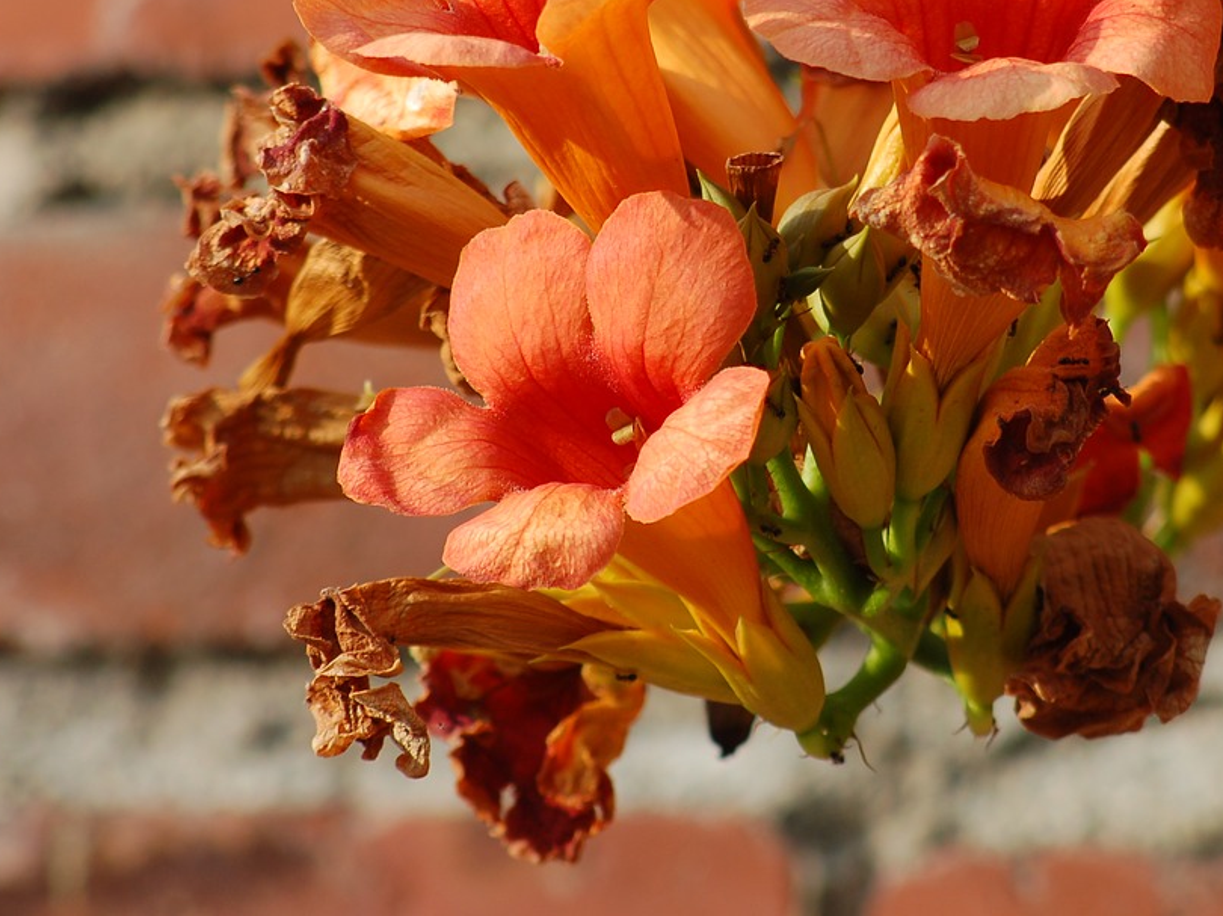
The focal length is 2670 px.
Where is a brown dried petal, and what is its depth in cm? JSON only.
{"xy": [1000, 233], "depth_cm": 28.3}
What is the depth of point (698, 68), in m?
0.349
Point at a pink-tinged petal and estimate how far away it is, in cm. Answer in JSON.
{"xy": [535, 344], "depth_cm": 29.5}
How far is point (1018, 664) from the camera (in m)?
0.340
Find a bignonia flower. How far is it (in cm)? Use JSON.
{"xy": [603, 445], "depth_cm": 31.0}
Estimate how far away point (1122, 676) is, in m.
0.333
